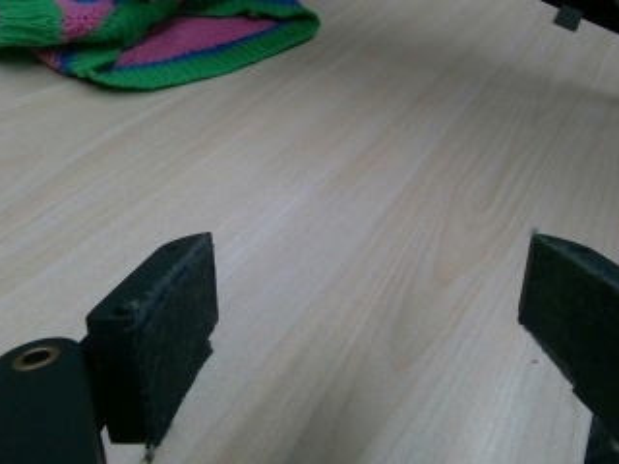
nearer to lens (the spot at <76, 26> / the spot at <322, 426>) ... The spot at <322, 426>
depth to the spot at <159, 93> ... 218 mm
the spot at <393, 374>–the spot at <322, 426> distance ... 31 mm
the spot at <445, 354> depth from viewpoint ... 153 mm
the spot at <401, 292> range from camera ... 167 mm
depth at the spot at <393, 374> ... 146 mm
